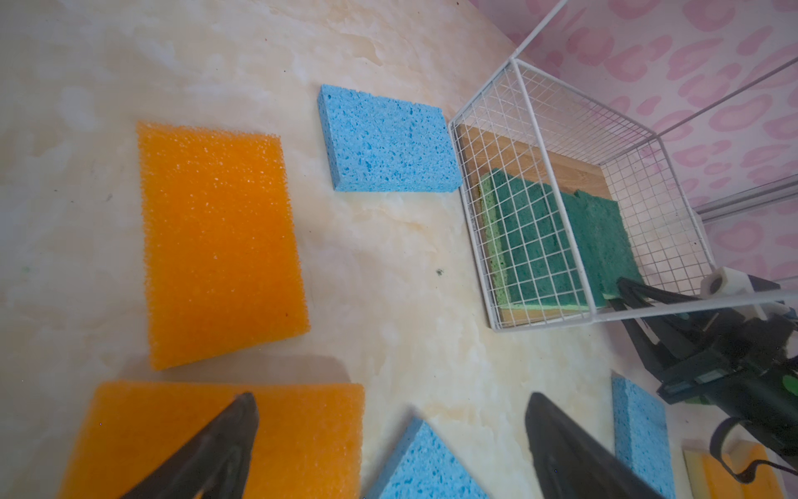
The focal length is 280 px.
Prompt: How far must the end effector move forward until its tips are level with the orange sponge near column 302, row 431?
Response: Around 0.024 m.

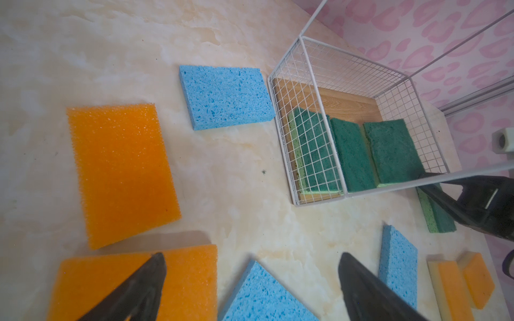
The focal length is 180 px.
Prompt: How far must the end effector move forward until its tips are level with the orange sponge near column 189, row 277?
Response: Around 0.038 m.

